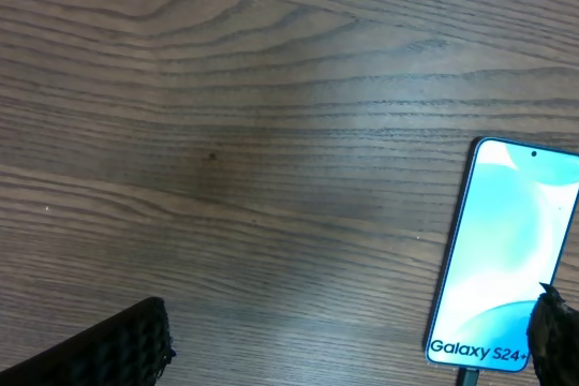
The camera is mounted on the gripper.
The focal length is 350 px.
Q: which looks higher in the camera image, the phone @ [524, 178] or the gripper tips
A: the phone @ [524, 178]
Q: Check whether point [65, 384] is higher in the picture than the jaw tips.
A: no
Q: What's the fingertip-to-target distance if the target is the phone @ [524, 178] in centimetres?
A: 17.6
